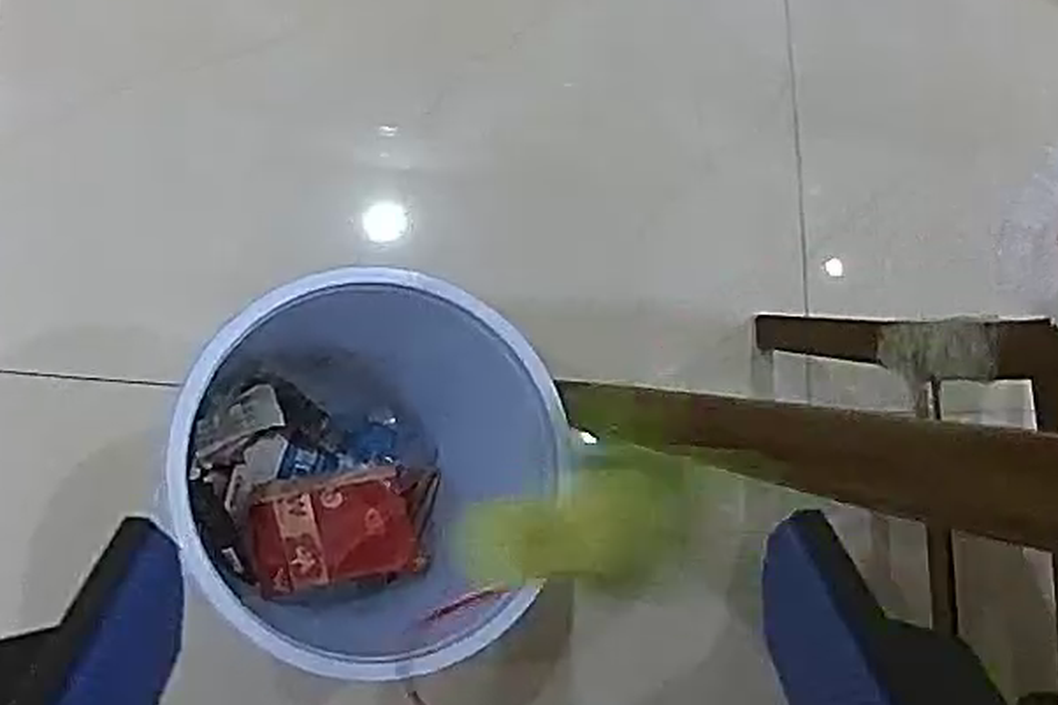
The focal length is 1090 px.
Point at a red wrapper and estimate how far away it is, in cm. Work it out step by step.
Pixel: (324, 533)
Opposite edges: (249, 546), (411, 515)
Apparent span = sqrt((411 - 249)^2 + (546 - 515)^2) = 165 px
Physical span ≈ 12.2 cm
Distance from the camera = focal length * physical span / apparent span = 1090 * 12.2 / 165 = 80.6 cm
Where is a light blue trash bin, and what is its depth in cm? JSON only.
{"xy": [401, 341], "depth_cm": 74.0}
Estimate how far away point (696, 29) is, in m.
1.077
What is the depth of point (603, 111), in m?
1.019
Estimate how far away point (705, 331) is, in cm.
101.0
